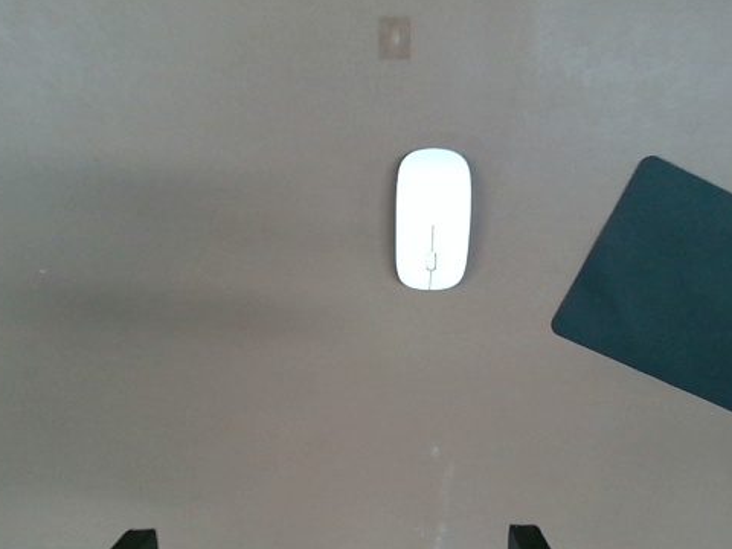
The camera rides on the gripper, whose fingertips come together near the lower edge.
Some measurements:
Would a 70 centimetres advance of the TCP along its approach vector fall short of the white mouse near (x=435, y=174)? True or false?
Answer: false
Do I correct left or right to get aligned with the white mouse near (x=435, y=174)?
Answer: right
